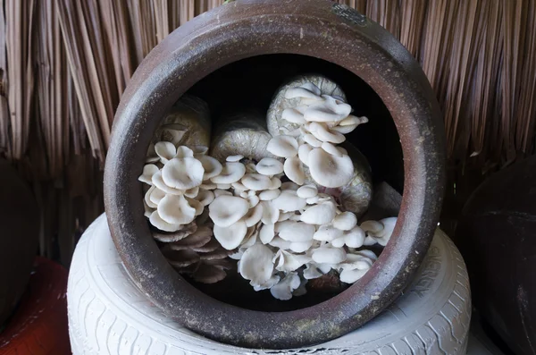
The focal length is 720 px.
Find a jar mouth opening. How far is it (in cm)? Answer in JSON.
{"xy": [257, 98], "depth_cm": 115.1}
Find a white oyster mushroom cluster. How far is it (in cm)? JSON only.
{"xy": [316, 138], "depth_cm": 93.5}
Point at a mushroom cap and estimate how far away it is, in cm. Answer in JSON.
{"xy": [330, 168], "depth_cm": 93.1}
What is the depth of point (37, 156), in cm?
138.7
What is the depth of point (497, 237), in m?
1.151
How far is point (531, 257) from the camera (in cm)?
107.9
